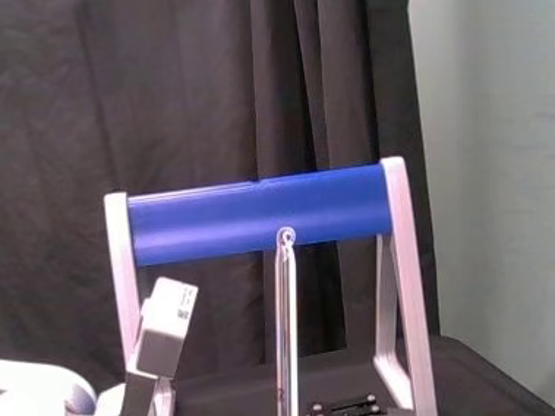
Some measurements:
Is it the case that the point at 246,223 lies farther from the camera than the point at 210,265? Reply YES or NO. NO
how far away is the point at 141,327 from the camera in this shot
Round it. 30 centimeters
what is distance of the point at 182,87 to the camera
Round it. 121 centimeters
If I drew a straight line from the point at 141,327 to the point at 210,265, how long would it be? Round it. 89 centimeters
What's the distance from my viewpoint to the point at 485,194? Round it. 119 centimeters
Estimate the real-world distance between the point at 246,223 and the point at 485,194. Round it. 76 centimeters
